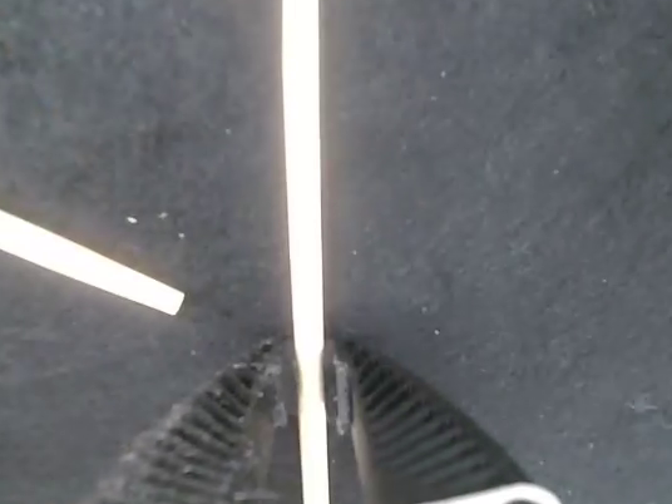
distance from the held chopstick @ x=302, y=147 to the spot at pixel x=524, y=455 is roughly 10.5 cm
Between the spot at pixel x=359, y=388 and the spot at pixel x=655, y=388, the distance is 8.7 cm.
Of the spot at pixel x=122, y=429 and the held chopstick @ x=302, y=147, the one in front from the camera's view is the held chopstick @ x=302, y=147.
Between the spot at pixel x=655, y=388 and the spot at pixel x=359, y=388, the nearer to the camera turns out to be the spot at pixel x=359, y=388.
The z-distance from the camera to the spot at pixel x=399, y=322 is 13.2 cm.
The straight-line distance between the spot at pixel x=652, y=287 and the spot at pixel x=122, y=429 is 13.2 cm.
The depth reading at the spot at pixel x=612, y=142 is 11.8 cm.
